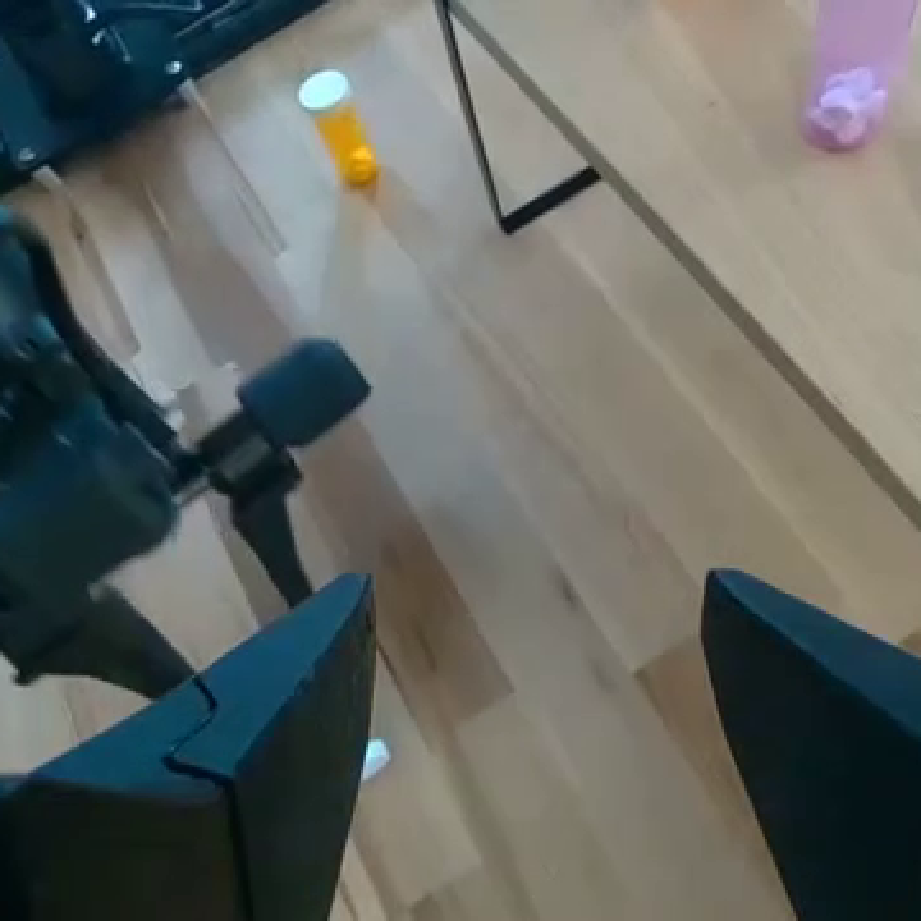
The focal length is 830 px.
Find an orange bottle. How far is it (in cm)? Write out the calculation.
Pixel: (323, 90)
Endpoints: (317, 72), (357, 185)
Size in the image = √((357 - 317)² + (185 - 72)²) = 120 px
True size ≈ 6.4 cm
Depth = focal length × true size / size in the image = 830 × 6.4 / 120 = 44.3 cm
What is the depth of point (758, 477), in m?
0.359
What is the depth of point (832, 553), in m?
0.340
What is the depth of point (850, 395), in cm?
21.2
